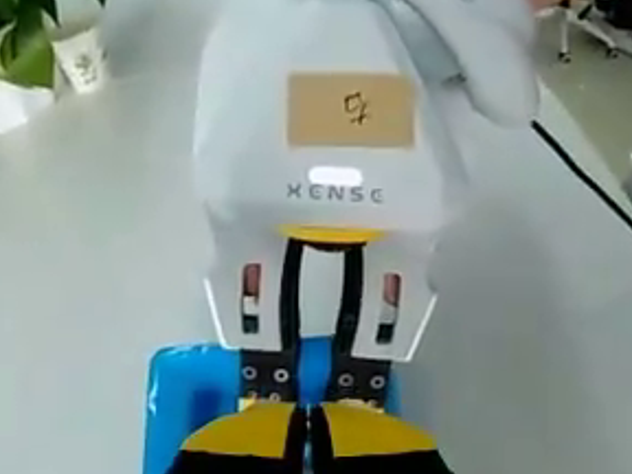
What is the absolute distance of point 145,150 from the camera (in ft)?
1.358

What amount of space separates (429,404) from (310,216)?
20.1 centimetres

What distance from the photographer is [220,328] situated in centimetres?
17.3

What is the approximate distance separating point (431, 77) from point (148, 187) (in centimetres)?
33.5

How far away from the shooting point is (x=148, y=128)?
43.6 centimetres

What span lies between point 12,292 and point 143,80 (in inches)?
11.77

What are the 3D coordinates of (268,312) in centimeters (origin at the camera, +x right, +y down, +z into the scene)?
(-1.7, 2.8, 17.0)

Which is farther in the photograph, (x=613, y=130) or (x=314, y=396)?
(x=613, y=130)

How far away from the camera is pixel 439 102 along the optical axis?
98 millimetres

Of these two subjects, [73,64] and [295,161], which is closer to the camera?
[295,161]

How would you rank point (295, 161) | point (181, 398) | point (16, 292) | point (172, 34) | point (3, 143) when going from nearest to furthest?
point (295, 161), point (181, 398), point (16, 292), point (3, 143), point (172, 34)

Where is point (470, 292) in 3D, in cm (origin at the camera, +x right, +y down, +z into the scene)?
(10.4, 3.9, 29.9)

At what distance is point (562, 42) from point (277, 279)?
2143mm

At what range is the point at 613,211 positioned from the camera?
13.04 inches

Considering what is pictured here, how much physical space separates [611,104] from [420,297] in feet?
6.276

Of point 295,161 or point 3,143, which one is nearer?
point 295,161

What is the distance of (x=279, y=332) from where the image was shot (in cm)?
17.2

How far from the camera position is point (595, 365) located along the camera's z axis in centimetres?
25.5

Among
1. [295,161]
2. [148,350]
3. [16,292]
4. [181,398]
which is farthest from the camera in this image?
[16,292]

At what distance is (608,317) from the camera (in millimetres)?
275

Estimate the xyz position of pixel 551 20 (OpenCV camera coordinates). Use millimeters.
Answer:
(1242, -1097, 2003)

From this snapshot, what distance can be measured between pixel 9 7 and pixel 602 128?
71.31 inches

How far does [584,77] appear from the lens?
169.4cm
